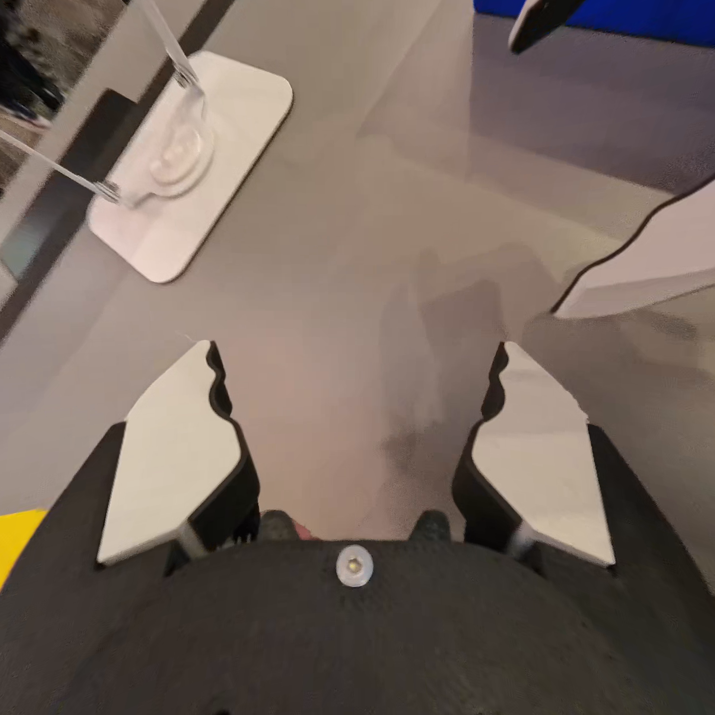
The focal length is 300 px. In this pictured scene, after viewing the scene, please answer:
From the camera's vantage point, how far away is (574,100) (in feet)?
0.66

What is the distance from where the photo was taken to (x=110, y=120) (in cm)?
35.7

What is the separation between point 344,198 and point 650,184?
19.7 cm

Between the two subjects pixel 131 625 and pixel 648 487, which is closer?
pixel 131 625

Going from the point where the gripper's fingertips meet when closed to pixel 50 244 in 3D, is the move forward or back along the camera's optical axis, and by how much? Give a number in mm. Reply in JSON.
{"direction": "forward", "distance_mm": 208}

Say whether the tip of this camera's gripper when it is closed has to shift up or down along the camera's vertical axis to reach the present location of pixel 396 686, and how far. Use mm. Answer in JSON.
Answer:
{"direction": "down", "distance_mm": 52}

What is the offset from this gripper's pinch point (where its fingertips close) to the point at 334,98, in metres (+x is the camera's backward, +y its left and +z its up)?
(-0.119, 0.020, 0.215)

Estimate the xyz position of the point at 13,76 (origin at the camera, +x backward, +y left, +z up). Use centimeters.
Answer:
(-114.7, 131.5, 107.6)

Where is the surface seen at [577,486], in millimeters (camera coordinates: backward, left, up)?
(-65, -47, -28)

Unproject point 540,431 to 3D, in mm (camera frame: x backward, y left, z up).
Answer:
(-78, -48, -19)

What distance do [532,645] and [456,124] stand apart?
0.28m

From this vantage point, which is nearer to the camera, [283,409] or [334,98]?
[283,409]

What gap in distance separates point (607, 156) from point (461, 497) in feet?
0.78

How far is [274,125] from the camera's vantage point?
273 mm

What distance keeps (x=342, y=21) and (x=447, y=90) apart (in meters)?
0.14

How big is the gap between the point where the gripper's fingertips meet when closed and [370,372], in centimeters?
7.2

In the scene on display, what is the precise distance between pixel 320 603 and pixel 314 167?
0.29m

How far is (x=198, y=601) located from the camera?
1.78 inches

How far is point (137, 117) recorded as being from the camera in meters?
0.34

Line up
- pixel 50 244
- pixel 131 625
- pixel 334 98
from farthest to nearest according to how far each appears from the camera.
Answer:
pixel 50 244
pixel 334 98
pixel 131 625

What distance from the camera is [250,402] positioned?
0.24 m

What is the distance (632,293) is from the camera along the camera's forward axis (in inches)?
3.59

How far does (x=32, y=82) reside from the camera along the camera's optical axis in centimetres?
119.4

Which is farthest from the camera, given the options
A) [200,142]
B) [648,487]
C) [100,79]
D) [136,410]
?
[100,79]

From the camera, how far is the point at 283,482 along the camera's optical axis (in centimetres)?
21.6

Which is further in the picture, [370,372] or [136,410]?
[370,372]

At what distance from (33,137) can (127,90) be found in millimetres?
2342
